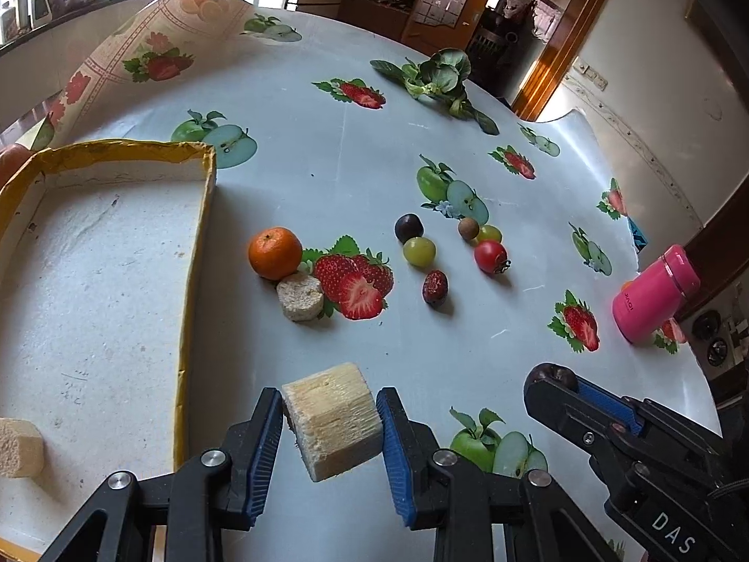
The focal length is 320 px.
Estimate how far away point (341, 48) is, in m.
0.36
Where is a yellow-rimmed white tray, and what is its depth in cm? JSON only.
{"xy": [65, 330], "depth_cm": 16.2}
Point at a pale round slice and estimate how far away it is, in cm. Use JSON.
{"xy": [298, 292], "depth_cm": 20.2}
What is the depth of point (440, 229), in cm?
28.3
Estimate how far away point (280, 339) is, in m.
0.20
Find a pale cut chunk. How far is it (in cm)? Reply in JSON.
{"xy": [331, 410], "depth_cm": 10.4}
